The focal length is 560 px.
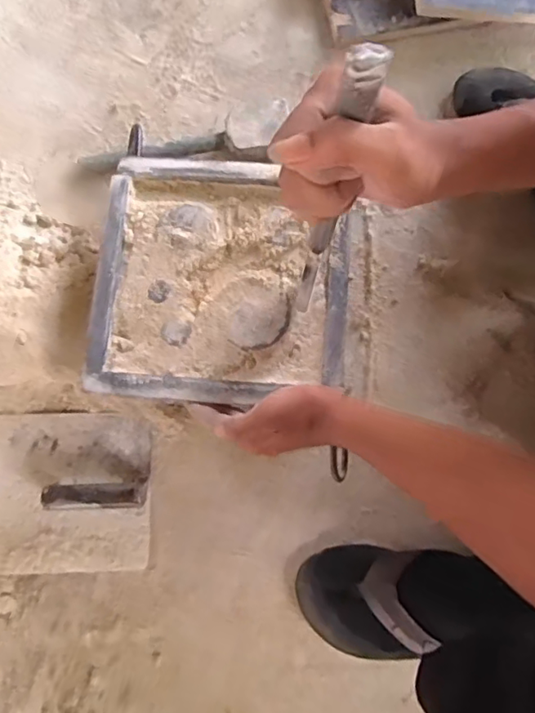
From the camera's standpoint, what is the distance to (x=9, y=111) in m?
0.691

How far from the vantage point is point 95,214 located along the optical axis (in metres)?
0.673

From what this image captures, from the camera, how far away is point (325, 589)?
60.6 cm

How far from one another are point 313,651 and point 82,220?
0.543 metres

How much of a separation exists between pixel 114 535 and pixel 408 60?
0.647 m

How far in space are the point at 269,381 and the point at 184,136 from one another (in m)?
0.343

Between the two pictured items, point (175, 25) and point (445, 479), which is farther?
point (175, 25)

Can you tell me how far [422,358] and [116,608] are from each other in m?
0.430

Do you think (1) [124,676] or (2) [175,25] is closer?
(1) [124,676]

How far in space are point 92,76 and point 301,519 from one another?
0.593 meters

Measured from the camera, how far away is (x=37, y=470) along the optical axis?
633 millimetres

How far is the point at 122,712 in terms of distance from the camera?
619mm

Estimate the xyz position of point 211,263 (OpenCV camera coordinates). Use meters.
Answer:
(-0.055, -0.093, 0.553)

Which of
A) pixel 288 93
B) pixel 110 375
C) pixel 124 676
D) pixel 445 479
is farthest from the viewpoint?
pixel 288 93

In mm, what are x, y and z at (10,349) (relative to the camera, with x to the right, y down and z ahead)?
(-270, -10, 605)

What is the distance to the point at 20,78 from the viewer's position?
693 millimetres

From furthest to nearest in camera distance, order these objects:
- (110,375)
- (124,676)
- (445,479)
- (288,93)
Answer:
(288,93)
(124,676)
(110,375)
(445,479)

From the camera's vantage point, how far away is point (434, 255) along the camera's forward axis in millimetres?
649

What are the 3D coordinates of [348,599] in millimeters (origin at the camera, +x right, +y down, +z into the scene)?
(83, 245, 598)

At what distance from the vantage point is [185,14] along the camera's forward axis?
68.9 cm

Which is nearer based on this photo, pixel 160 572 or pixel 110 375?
pixel 110 375

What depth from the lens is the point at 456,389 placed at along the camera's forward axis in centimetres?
63.3

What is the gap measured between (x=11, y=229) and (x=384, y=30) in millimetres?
506
